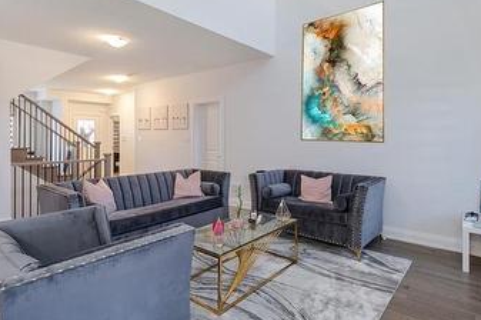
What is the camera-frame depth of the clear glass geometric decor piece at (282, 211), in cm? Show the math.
Opposite edges: (282, 199), (282, 220)
Physical size across the line of sight ≈ 21.0 cm
Size in the image = 220 - 199 = 21 px
Focal length ≈ 310 px
Distance from the camera = focal length * physical size / size in the image = 310 * 21.0 / 21 = 310.0 cm
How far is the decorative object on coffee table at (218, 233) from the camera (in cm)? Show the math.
Opposite edges: (218, 218), (218, 248)
Physical size across the line of sight ≈ 24.4 cm
Size in the image = 248 - 218 = 30 px
Distance from the camera = focal length * physical size / size in the image = 310 * 24.4 / 30 = 252.1 cm
